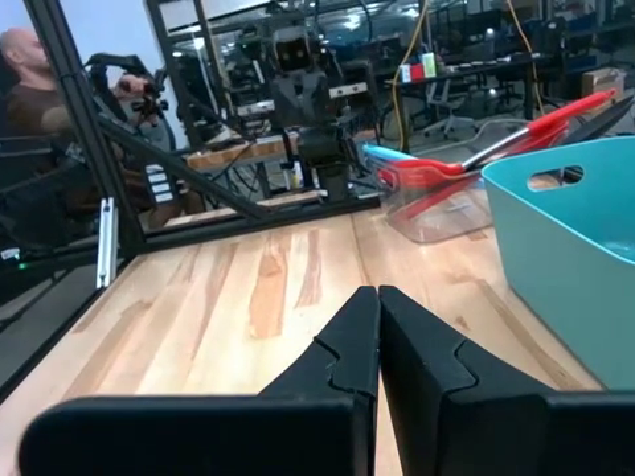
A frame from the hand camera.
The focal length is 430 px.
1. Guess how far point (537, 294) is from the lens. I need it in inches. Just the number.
13.8
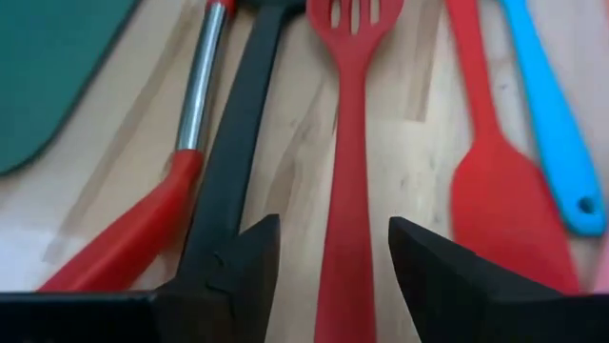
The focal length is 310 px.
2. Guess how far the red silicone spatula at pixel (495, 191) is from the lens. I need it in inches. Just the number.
5.2
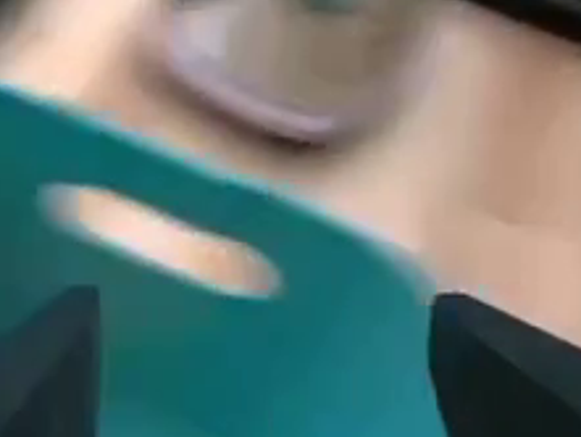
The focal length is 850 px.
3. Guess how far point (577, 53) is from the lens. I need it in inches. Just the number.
19.4
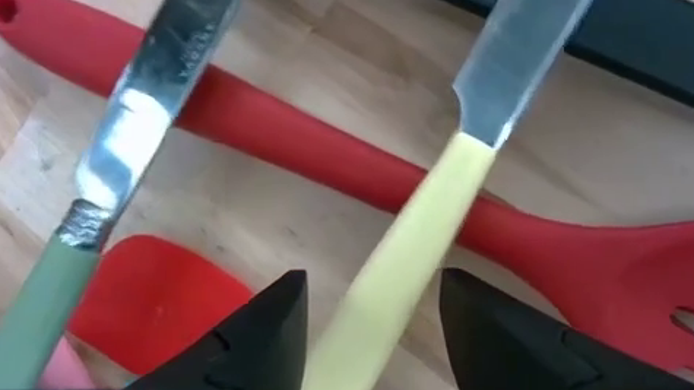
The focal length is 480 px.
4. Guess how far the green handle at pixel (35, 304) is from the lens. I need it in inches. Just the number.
4.2
